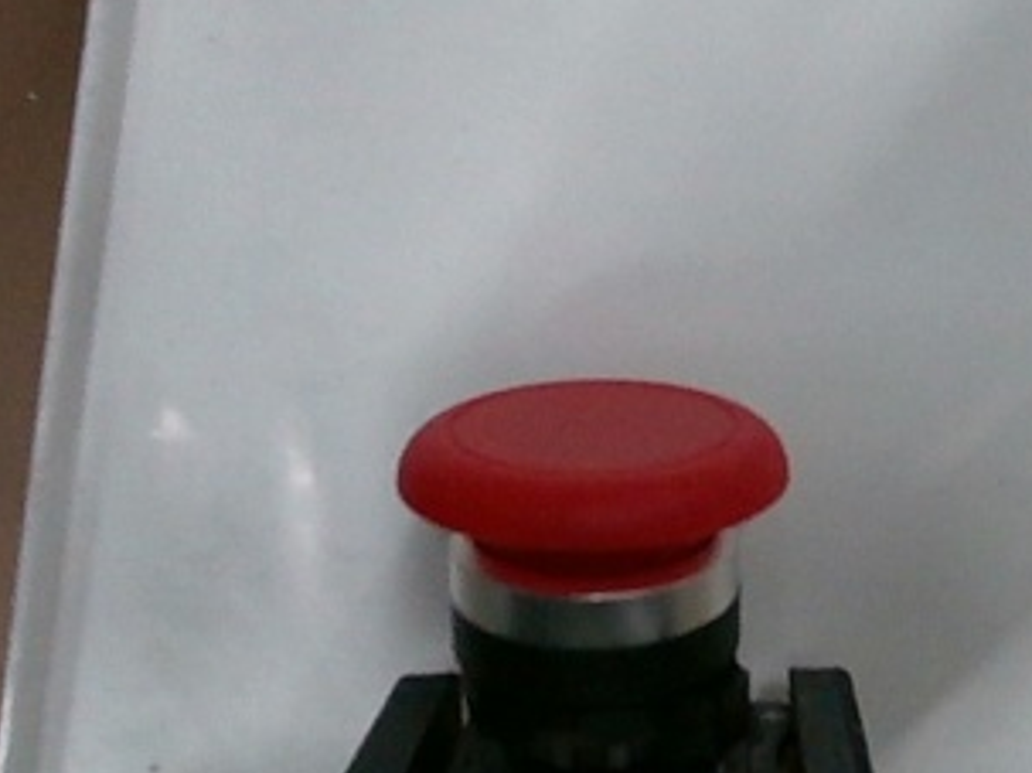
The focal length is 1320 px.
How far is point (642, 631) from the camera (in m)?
0.122
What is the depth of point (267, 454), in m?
0.197
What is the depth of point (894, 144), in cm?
18.8
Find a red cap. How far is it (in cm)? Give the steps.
Position in the image: (587, 485)
Edges: (400, 486), (785, 486)
Size in pixels = 785 - 400 = 385 px
Real size ~ 3.7 cm
Depth = focal length * real size / size in pixels = 1320 * 3.7 / 385 = 12.7 cm
